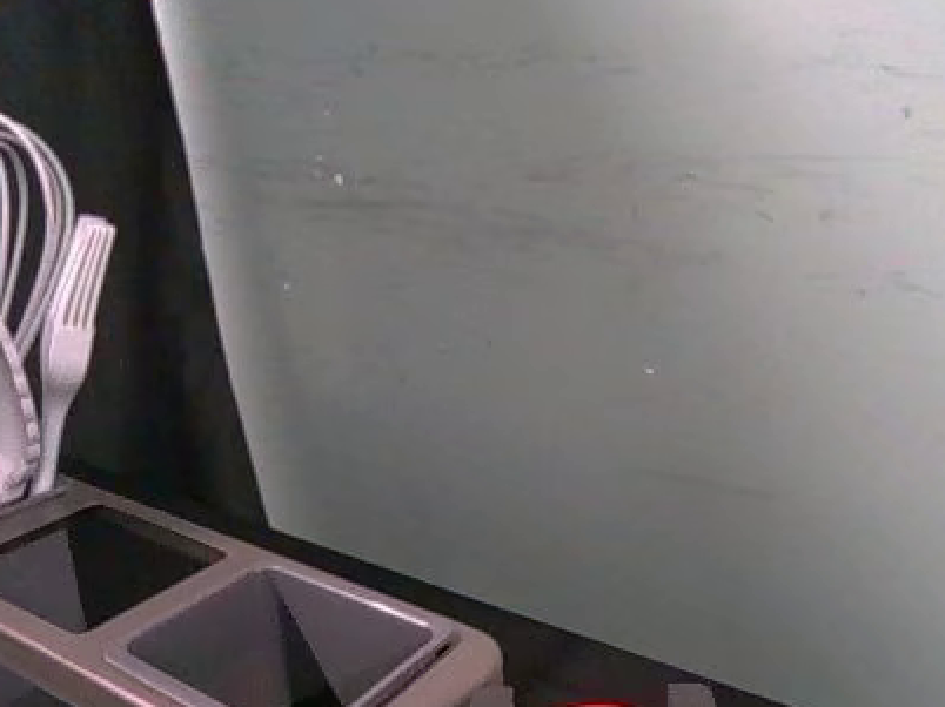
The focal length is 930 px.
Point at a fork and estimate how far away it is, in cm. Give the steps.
Pixel: (66, 344)
Edges: (36, 492), (92, 216)
Size in pixels = sqrt((92 - 36)**2 + (492 - 216)**2) = 282 px
Real size ~ 8.6 cm
Depth = focal length * real size / size in pixels = 930 * 8.6 / 282 = 28.4 cm
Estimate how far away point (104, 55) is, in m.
0.832
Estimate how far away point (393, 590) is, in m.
0.527
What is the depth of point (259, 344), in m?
0.996
